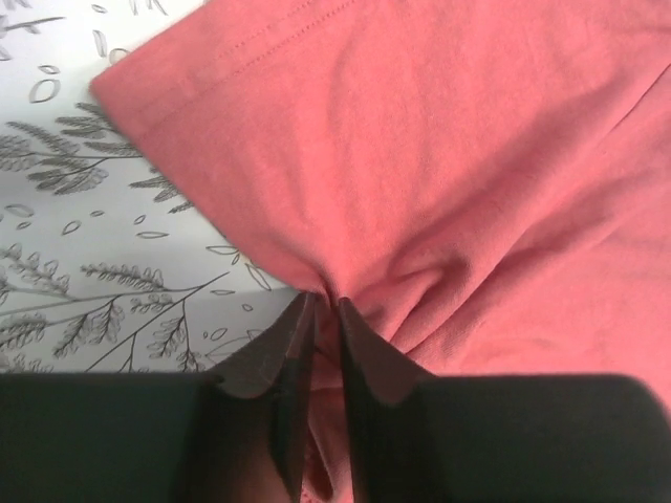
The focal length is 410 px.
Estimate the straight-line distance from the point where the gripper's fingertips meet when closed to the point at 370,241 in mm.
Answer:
30

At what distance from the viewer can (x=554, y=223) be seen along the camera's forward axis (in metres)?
0.177

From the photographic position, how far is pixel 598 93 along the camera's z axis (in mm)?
170

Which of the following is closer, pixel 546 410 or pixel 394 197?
pixel 546 410

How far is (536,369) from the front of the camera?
193 mm

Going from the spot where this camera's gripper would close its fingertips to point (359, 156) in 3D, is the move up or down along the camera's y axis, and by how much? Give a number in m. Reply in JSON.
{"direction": "up", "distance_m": 0.054}

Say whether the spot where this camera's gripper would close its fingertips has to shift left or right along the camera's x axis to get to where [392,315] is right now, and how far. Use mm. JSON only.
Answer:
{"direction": "right", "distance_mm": 26}

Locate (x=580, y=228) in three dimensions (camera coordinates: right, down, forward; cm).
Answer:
(11.0, -1.1, 17.7)

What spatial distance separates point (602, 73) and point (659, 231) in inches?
3.27

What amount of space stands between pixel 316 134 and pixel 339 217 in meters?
0.030

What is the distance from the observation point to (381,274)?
0.161 meters

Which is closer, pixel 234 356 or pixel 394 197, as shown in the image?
pixel 234 356

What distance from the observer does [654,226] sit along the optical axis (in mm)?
195

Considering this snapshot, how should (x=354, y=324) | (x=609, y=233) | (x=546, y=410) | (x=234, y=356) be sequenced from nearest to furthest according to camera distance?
(x=546, y=410) → (x=234, y=356) → (x=354, y=324) → (x=609, y=233)

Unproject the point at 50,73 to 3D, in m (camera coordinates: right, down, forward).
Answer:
(-0.080, -0.052, 0.117)

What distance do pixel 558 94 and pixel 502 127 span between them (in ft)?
0.095

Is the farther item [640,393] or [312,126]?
[312,126]

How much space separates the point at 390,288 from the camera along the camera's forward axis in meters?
0.159

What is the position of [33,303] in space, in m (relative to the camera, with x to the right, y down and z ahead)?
(-0.094, 0.015, 0.130)

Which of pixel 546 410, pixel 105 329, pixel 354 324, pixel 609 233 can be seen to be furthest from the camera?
pixel 609 233

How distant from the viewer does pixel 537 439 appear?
1.18 inches

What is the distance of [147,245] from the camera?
0.136 m

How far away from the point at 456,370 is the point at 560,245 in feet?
0.228

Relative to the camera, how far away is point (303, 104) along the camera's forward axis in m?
0.139

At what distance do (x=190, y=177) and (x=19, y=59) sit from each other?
55mm

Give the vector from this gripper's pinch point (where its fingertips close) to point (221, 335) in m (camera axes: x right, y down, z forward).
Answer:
(-0.037, 0.011, 0.001)

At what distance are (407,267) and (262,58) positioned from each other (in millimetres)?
90
